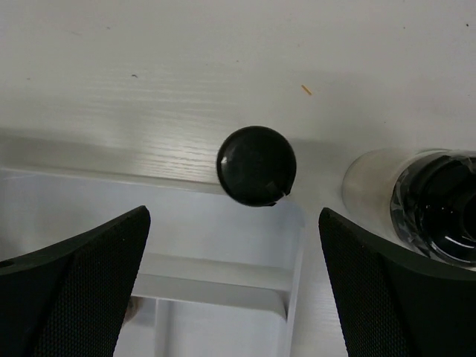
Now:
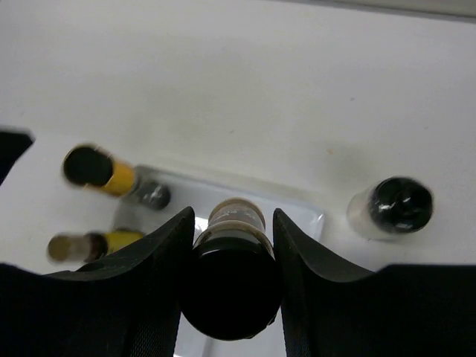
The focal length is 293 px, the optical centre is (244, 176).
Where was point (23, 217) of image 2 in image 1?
out of view
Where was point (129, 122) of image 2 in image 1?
out of view
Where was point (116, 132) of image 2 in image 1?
out of view
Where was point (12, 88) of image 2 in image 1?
out of view
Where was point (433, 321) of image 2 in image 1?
on the gripper
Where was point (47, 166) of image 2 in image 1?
out of view
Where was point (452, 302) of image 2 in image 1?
on the gripper
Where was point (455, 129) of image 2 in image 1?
out of view
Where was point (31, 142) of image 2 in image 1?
moved
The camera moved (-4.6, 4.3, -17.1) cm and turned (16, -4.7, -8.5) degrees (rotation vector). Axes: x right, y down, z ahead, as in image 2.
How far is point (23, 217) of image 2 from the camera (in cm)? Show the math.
Match in image 1: out of view, so can't triangulate
Depth ≈ 45.1 cm
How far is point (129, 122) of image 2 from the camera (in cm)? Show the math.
Match in image 1: out of view, so can't triangulate
Depth ≈ 46.8 cm
